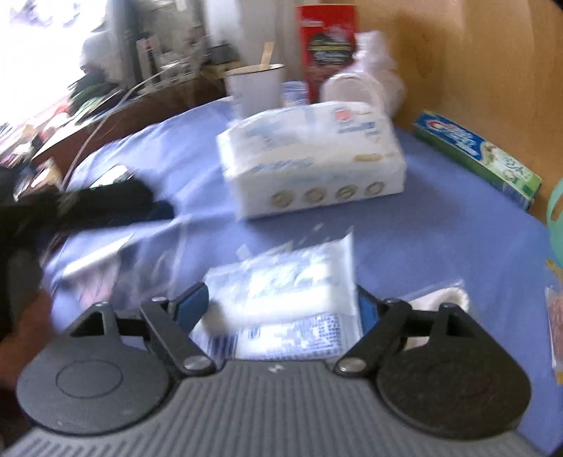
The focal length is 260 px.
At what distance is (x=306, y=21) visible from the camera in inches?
11.59

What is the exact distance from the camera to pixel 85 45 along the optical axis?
0.54 m

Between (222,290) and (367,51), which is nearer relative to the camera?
(222,290)

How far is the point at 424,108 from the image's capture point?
0.35m

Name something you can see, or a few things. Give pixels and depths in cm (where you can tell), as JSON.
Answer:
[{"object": "blue tablecloth", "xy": [440, 225], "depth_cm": 19.3}, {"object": "small tissue pack", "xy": [286, 299]}]

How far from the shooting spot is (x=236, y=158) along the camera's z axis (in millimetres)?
198

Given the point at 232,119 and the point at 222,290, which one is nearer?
the point at 222,290

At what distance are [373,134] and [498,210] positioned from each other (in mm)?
162

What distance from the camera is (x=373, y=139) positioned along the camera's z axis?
0.20 metres

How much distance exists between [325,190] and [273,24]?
0.61 m

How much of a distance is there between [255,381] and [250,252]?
0.15 m

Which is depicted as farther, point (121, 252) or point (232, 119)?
point (232, 119)

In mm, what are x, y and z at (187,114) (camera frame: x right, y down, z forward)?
(-174, -221, 464)

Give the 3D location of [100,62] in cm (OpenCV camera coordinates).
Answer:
(-58.4, -54.8, 60.0)

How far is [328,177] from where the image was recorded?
0.645 feet

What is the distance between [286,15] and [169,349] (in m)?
0.75

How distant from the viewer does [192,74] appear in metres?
0.61

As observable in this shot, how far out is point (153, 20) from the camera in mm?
518
